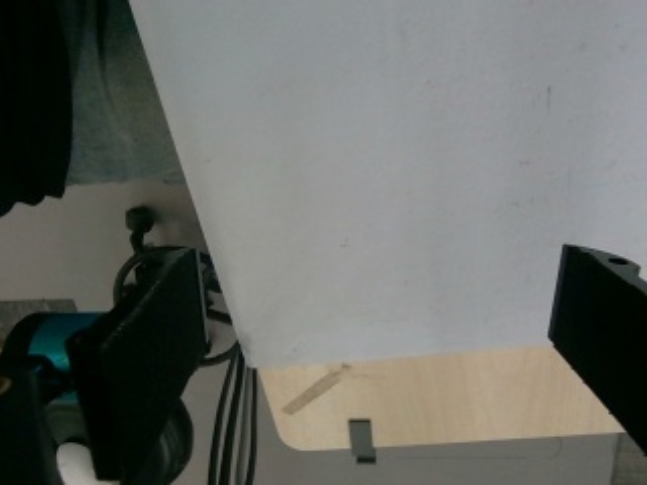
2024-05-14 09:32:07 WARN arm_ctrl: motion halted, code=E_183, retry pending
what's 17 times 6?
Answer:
102
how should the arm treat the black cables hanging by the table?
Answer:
Keep the gripper clear of them so they don't snag or get pulled.
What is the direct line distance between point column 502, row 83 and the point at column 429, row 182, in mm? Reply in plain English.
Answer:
Approximately 73 millimetres.
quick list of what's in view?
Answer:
A wooden tabletop with a pale covering, black gripper jaws, black cables, a teal and black object, and some dark and blue-grey fabric.
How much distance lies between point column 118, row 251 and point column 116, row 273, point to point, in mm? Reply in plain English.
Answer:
Estimated: 73 millimetres.
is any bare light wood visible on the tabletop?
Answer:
Yes, along one edge.
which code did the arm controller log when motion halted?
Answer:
It logged E_183.
